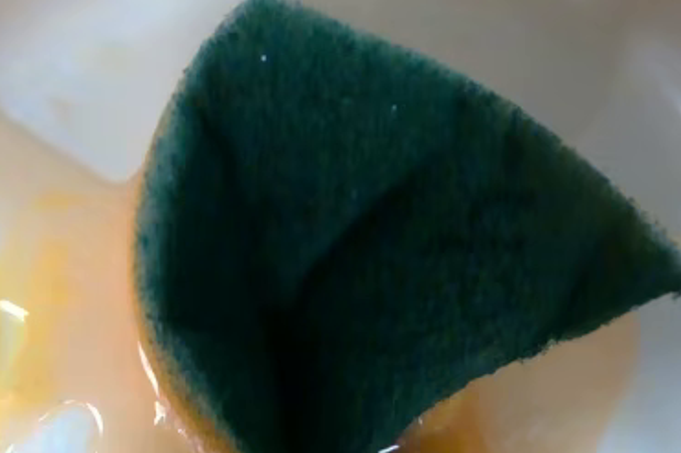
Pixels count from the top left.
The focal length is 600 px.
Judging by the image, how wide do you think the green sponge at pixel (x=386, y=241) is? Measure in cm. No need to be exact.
7 cm.
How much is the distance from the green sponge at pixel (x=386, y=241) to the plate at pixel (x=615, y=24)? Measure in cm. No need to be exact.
5 cm.
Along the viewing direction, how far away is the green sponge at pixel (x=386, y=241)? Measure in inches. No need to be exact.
4 in.
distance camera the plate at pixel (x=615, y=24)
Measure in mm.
101 mm.
